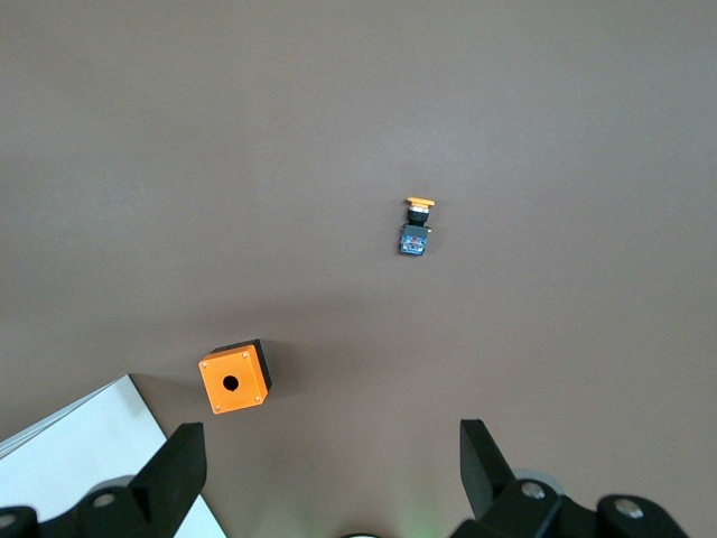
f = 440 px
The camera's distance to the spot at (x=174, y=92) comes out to sixty centimetres.
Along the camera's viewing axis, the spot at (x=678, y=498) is sixty-six centimetres out.
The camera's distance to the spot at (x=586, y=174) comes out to sixty centimetres.
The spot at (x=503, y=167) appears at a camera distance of sixty-one centimetres.
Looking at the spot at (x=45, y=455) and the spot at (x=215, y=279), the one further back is the spot at (x=215, y=279).
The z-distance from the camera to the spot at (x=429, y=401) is sixty-five centimetres.
